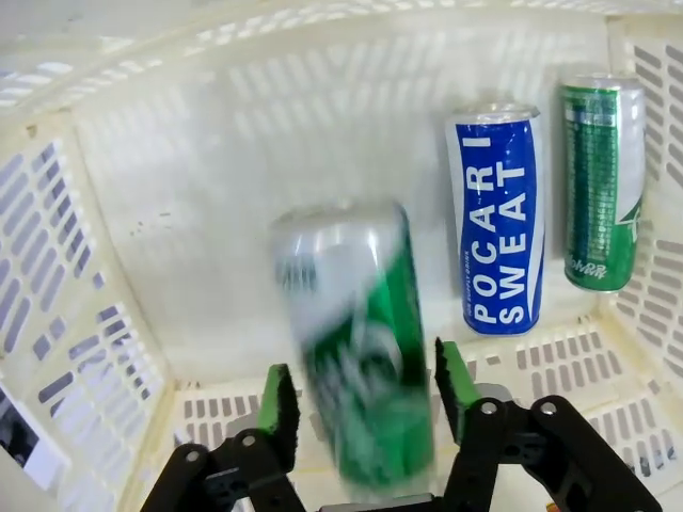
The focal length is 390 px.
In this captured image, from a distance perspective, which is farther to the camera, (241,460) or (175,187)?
(175,187)

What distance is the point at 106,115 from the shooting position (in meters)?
0.191

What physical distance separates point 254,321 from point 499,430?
191 mm

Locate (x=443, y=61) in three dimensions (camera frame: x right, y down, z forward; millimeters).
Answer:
(61, -115, 193)

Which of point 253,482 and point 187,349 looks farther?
point 187,349

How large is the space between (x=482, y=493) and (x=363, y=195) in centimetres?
17.6

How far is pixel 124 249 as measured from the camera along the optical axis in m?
0.227

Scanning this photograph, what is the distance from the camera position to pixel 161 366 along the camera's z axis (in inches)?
10.30

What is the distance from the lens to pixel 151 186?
0.212 m

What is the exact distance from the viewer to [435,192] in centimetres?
22.6

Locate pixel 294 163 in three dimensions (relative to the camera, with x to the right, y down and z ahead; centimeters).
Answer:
(-2.4, -5.7, 21.4)

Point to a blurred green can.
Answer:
(358, 353)

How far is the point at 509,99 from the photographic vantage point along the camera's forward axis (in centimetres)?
20.1

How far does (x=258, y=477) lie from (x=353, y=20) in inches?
8.30

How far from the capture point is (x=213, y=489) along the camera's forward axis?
8.9 centimetres

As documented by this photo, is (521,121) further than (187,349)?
No

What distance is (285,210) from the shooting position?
8.85 inches

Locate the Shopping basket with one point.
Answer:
(128, 353)

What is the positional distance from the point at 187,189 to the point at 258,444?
16.4cm
